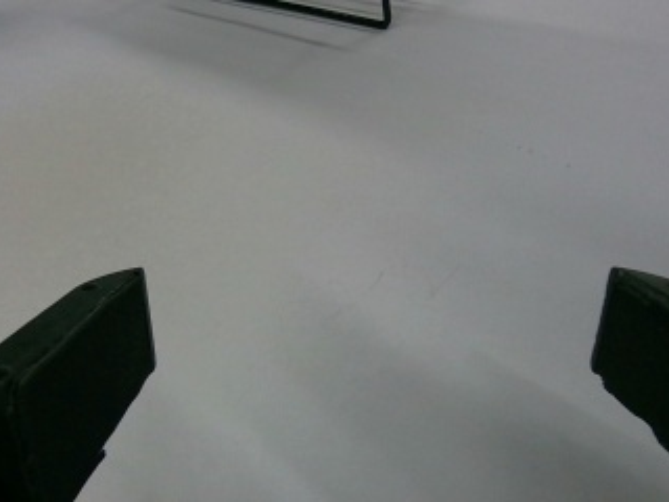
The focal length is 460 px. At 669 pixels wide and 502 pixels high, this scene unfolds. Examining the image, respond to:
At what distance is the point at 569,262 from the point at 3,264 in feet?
0.735

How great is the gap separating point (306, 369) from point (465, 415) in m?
0.047

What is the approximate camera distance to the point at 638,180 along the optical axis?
160 mm

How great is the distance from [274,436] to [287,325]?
3.6 cm

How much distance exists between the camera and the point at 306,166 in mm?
196

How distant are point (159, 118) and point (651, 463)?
24.8 centimetres

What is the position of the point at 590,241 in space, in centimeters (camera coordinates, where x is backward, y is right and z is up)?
(-14.8, 8.3, 0.3)

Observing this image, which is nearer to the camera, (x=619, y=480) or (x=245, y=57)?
(x=619, y=480)

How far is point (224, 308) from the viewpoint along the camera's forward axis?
0.519 ft

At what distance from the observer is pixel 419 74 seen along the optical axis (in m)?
0.224

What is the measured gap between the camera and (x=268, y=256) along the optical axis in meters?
0.169

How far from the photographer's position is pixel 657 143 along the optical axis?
0.168 m

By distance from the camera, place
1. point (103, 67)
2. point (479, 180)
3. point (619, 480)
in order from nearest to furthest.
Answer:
point (619, 480)
point (479, 180)
point (103, 67)

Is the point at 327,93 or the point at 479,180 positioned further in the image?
the point at 327,93

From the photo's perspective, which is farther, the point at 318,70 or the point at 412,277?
the point at 318,70

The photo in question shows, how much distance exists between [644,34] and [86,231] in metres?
0.268

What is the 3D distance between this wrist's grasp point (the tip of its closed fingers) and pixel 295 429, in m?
0.050

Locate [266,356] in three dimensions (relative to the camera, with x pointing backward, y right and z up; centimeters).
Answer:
(-14.4, -2.2, -3.3)

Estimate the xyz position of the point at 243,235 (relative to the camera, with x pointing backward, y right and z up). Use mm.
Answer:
(-178, -36, 6)

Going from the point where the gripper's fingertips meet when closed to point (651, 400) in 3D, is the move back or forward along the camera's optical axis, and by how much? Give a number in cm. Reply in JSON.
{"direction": "back", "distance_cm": 3.5}

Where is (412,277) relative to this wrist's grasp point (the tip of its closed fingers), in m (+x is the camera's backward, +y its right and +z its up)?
(-0.040, 0.019, -0.002)

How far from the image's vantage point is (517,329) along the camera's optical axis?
0.134 meters

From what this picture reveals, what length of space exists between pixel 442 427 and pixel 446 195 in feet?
0.281

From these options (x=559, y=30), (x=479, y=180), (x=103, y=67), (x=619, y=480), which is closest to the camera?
(x=619, y=480)

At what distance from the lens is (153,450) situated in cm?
13.1

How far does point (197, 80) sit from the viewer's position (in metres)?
0.261

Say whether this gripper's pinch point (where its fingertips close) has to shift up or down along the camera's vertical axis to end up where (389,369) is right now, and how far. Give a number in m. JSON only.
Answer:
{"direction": "down", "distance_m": 0.028}
